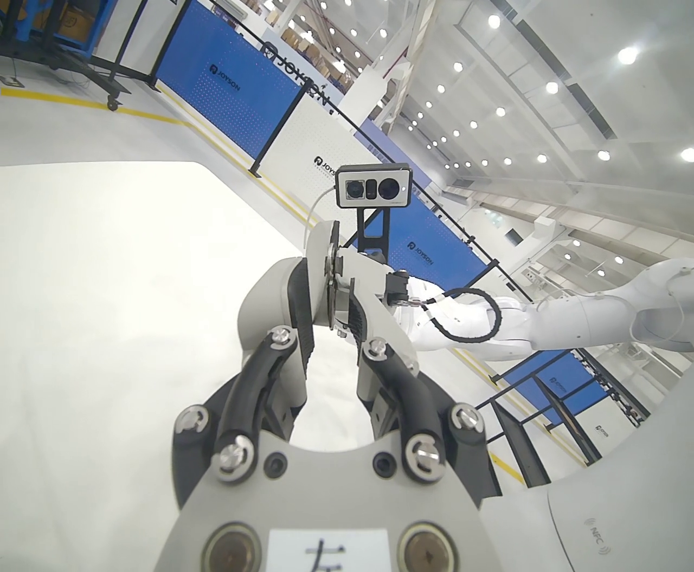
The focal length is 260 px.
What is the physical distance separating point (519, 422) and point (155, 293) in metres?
2.523

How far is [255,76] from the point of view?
2549 millimetres

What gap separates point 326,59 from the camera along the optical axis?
18.310 feet

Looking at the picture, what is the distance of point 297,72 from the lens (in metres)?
2.509

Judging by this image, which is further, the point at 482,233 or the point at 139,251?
the point at 482,233

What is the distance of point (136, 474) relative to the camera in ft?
0.639

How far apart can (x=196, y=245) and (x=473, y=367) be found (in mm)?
4201

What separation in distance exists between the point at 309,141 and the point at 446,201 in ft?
13.689

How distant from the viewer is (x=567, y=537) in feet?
0.854

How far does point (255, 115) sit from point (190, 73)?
2.548ft

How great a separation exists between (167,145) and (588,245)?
6.646m

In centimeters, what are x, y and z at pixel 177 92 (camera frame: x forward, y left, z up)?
(264.3, 173.0, 208.6)

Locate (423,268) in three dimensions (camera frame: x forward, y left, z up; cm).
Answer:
(326.7, -109.2, 22.0)

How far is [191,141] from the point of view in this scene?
7.868 feet

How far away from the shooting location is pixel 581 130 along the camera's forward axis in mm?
3712

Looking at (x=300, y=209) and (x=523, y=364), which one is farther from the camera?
(x=523, y=364)

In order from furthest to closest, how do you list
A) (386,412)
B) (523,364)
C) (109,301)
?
(523,364) > (109,301) > (386,412)

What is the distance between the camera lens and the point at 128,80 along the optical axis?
2303 mm

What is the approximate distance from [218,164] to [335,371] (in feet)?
8.811

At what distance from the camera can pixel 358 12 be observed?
4793 mm

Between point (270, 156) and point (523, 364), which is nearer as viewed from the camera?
point (270, 156)

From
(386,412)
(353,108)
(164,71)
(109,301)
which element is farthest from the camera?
(353,108)

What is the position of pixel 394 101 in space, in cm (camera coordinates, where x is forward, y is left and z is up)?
(567.8, -128.3, 417.1)
